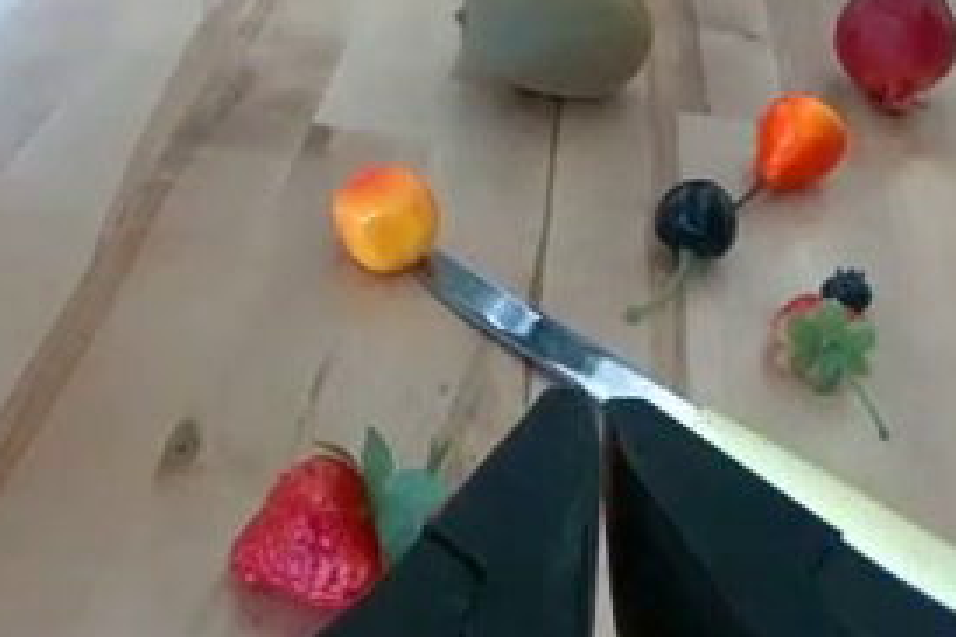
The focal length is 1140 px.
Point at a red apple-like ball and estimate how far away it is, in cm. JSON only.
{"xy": [894, 22], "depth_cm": 43.7}
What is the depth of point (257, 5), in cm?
47.1
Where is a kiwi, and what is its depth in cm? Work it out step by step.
Position in the image: (551, 19)
Edges: (463, 4), (650, 49)
Size in pixels = sqrt((650 - 463)^2 + (49 - 4)^2) = 192 px
Real size ≈ 7.2 cm
Depth = focal length * real size / size in pixels = 1140 * 7.2 / 192 = 42.8 cm
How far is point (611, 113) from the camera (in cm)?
42.8
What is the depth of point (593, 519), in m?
0.081
